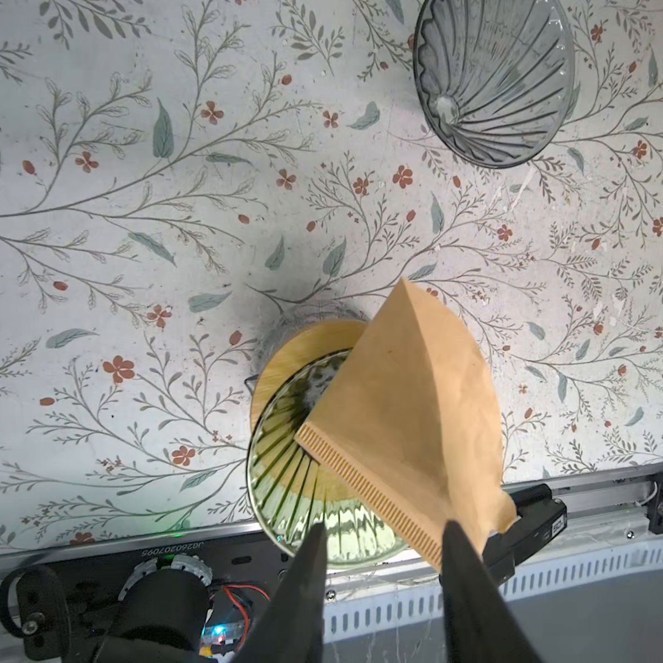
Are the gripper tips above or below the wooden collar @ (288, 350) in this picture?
In the picture, the gripper tips are below the wooden collar @ (288, 350).

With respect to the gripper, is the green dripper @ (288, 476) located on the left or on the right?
Left, I think.

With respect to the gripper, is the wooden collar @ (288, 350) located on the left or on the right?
Left, I think.

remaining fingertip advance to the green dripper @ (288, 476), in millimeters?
Approx. 69 mm.

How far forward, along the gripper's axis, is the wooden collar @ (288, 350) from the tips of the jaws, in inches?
Something like 4.4 in.

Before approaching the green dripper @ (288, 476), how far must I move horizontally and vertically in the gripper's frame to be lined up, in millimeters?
It's 44 mm to the left and 49 mm down in the gripper's frame.

